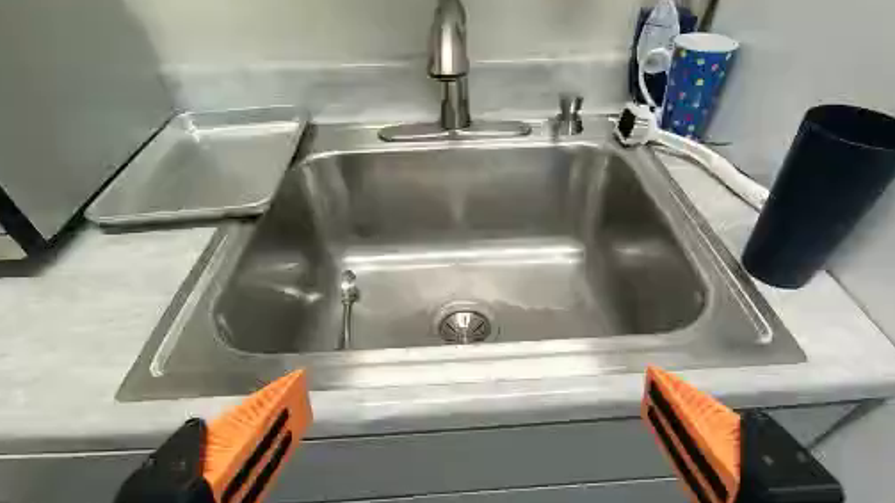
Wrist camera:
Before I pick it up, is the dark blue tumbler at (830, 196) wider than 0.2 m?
No.
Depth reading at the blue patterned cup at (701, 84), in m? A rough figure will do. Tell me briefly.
Around 0.62 m.
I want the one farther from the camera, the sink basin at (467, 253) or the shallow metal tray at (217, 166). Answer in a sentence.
The sink basin is further.
